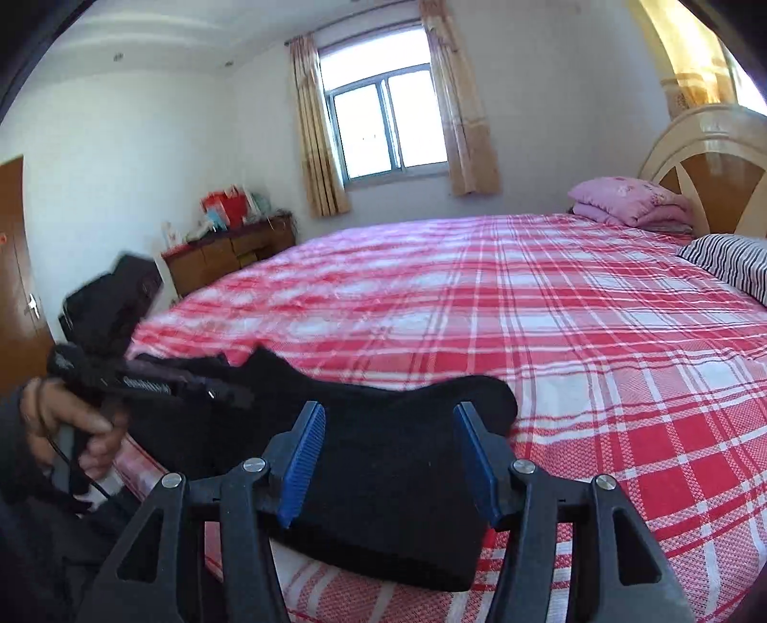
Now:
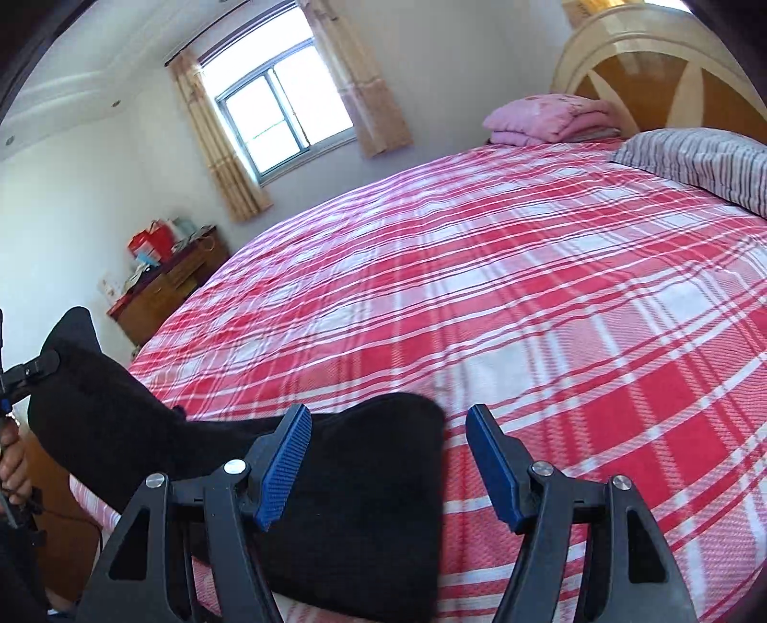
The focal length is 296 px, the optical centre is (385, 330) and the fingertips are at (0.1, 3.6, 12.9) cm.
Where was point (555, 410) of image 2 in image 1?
[606, 430]
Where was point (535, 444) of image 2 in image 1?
[588, 451]
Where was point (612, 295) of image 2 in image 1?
[661, 358]
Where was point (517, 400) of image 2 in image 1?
[576, 417]
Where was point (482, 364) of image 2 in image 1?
[548, 385]
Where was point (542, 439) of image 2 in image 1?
[594, 448]
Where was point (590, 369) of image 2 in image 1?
[637, 406]
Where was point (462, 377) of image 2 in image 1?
[531, 391]
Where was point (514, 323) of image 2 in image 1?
[579, 360]
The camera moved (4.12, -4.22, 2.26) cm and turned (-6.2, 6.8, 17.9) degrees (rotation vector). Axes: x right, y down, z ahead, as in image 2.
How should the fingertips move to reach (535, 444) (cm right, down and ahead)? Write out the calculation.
Match in image 1: (588, 451)
Lens distortion: large, but it has little effect on this depth
With the camera's turn undone = (588, 451) rotated by (6.2, -6.8, -17.9) degrees = (556, 353)
Shift in y = 353 − 444 = -91 px
Pixels from centre = 353 − 330 = 23 px
Depth = (focal length × move down − pixels from centre × move ahead) ÷ shift = (296 × (-4.22) − 23 × 2.26) ÷ (-91) = (-1249.12 − 51.98) ÷ (-91) = -1301.1 ÷ (-91) = 14.3 cm
Right of the camera ≈ 8.5 cm
Down from the camera ≈ 6.4 cm
From the fingertips = (right, down, depth) − fingertips = (8.5, 6.4, 14.3) − (0.1, 3.6, 12.9) = (8.4, 2.8, 1.4) cm
Is that point where the fingertips would close? no
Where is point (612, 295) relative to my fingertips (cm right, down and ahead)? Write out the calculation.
Match in image 1: (661, 358)
Lens distortion: too large to triangulate
Estimated depth ≈ 18.1 cm
Right of the camera ≈ 17.9 cm
Down from the camera ≈ -2.7 cm
From the fingertips = (right, down, depth) − fingertips = (17.9, -2.7, 18.1) − (0.1, 3.6, 12.9) = (17.8, -6.3, 5.2) cm
Is that point where the fingertips would close? no
